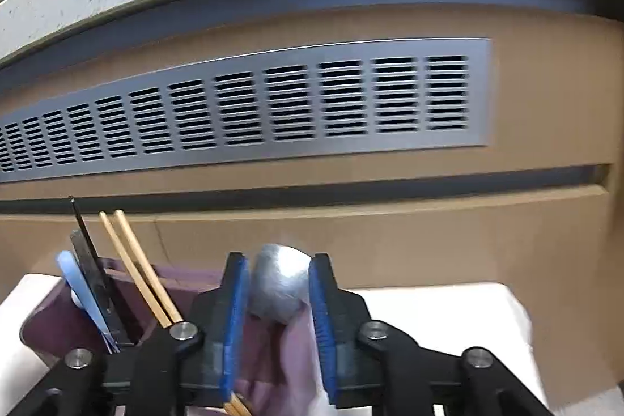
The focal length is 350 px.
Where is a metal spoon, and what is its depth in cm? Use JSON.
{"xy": [279, 287], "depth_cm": 18.3}
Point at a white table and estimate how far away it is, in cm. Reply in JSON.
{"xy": [449, 310], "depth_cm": 26.3}
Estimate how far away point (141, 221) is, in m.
0.321
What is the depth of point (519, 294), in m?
0.282
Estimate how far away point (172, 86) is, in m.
0.252
